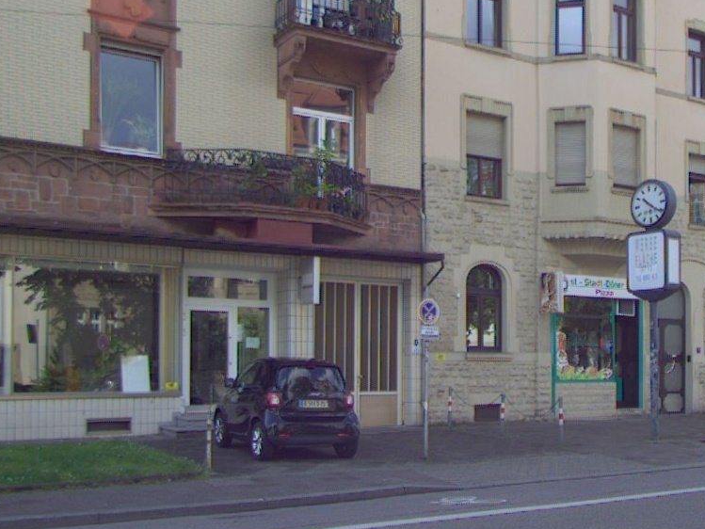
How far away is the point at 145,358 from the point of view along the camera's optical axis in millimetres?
21044

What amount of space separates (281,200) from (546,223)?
7.40 m

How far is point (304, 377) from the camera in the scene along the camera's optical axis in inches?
571

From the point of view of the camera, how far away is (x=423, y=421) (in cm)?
1967

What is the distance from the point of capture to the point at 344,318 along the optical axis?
20137mm

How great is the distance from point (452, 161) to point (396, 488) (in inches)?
436

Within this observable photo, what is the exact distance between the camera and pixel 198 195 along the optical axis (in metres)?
18.0

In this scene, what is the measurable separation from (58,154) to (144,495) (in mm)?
8387

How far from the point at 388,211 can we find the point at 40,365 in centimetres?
852

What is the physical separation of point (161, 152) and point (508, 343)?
9109mm

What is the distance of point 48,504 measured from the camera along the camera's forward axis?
33.0ft

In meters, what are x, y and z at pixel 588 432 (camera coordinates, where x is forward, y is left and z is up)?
(17.87, -4.70, -3.20)

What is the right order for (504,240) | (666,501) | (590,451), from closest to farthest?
1. (666,501)
2. (590,451)
3. (504,240)

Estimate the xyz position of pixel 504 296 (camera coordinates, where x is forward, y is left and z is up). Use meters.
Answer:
(21.99, -3.67, -0.72)

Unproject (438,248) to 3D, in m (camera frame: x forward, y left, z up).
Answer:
(20.40, -1.91, 0.33)

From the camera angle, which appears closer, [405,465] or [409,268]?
[405,465]

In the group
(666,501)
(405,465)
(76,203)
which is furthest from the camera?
(76,203)

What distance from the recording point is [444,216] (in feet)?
70.0

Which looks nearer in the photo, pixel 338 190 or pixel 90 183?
pixel 90 183

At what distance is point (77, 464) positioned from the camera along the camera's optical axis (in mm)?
11749

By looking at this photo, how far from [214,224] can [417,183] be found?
202 inches

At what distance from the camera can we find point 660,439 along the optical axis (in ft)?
56.4

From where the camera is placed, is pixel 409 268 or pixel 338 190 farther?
pixel 409 268
